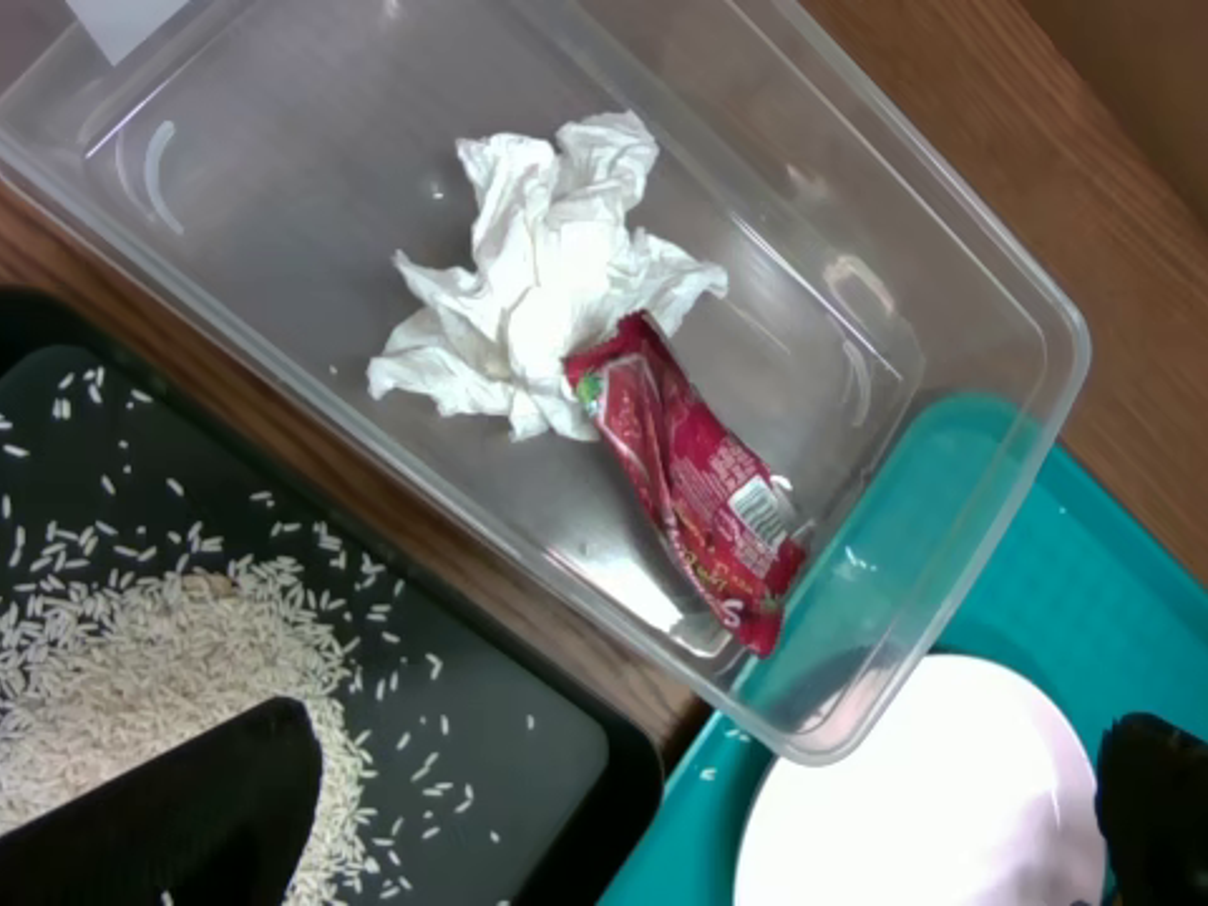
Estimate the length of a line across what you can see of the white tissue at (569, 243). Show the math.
Real size ≈ 12.4 cm
Opposite edges: (513, 432), (608, 114)
Size in pixels = √((608 - 513)² + (432 - 114)²) = 332 px
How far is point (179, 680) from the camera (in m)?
0.272
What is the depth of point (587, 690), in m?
0.320
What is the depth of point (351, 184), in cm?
30.1
